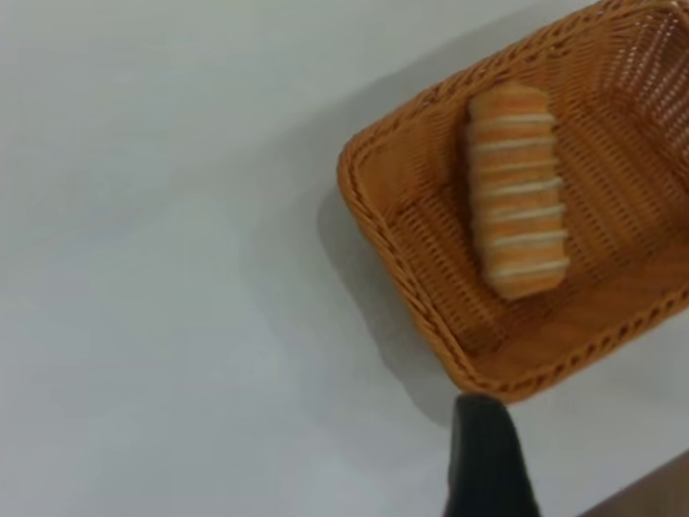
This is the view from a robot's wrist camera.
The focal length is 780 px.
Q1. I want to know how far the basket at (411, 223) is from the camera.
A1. 0.568 metres

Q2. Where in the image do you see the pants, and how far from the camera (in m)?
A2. I don't see the pants anywhere in the frame.

